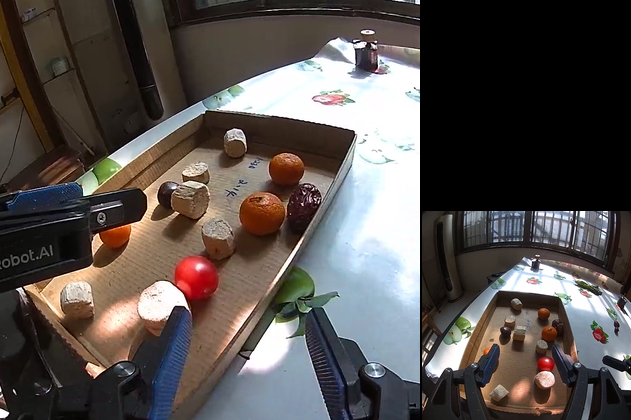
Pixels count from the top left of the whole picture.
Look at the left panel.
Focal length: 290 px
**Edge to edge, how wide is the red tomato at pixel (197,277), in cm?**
Something like 3.0 cm.

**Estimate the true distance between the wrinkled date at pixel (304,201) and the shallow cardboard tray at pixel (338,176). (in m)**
The distance is about 0.037 m.

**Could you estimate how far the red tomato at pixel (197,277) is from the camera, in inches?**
I'd estimate 7.3 in.

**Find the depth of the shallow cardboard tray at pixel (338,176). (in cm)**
I'd say 22.8 cm.

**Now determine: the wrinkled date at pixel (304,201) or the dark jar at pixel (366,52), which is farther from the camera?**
The farther one is the dark jar.

